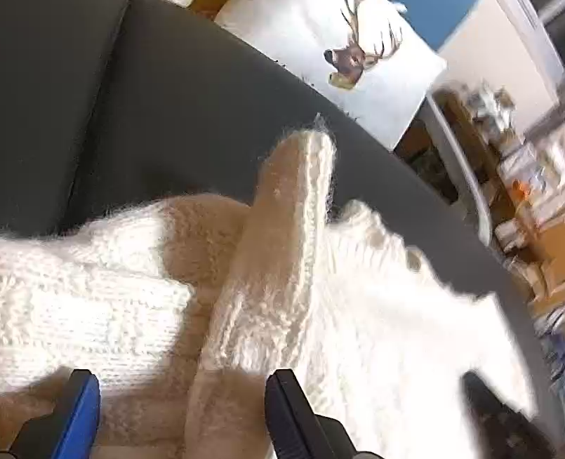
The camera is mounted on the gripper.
(1) What's the depth to the point at 142,394?
Options: 16.8 cm | 7.6 cm | 11.3 cm | 24.9 cm
Solution: 11.3 cm
(2) Find the real distance, not the image one, between the point at 130,233 and the point at 337,135.
Options: 27.6 cm | 42.4 cm | 65.3 cm | 100.4 cm
Solution: 27.6 cm
(3) If you measured straight from the point at 534,109 to the point at 18,168 with a ruler, what would you get?
Options: 407.6 cm | 187.0 cm
Solution: 187.0 cm
(4) In three-dimensional space, how far apart are the point at 247,298 and the point at 142,394?
Options: 4.6 cm | 9.9 cm
Solution: 4.6 cm
